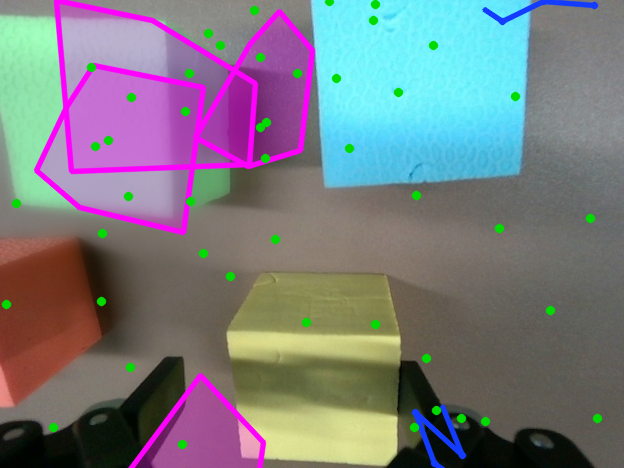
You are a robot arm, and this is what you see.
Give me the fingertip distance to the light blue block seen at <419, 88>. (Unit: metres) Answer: 0.126 m
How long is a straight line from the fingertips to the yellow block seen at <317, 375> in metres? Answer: 0.029 m
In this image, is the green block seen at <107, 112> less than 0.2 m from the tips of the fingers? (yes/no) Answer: yes
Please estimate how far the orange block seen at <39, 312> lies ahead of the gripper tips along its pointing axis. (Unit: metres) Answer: 0.016 m
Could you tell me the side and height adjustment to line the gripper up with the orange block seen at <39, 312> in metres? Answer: left 0.121 m, up 0.026 m
